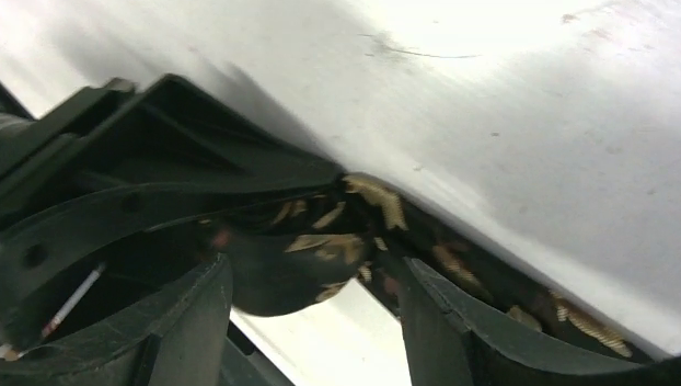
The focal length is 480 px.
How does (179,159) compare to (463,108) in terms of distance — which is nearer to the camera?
(463,108)

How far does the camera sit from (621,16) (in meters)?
0.116

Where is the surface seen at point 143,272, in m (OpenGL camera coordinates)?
(-0.078, -0.032, -0.184)

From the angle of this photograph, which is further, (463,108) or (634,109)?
(463,108)

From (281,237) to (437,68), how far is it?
0.081 metres

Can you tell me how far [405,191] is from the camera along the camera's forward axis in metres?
0.184

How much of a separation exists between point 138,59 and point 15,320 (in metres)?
0.161

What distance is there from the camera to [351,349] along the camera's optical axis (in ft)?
0.859

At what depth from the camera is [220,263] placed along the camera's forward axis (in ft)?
0.436

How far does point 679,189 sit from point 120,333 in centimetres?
13.7

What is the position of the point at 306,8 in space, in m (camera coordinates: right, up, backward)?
(-0.013, 0.066, -0.172)

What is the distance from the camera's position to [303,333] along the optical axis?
289 mm

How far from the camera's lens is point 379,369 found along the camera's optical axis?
0.835 ft

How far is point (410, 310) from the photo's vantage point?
0.130 meters

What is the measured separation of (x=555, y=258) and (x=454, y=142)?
0.050m

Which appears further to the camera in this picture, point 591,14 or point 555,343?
point 591,14

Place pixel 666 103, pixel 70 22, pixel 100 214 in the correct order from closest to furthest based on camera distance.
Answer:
pixel 666 103
pixel 100 214
pixel 70 22

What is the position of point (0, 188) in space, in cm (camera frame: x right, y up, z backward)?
(-9.8, 0.1, -13.2)

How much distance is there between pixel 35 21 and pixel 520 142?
0.327 meters

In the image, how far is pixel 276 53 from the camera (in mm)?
192

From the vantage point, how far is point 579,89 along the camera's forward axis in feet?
0.424

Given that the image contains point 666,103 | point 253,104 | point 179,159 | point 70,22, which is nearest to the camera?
point 666,103

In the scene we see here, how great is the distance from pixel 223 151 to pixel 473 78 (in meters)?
0.095
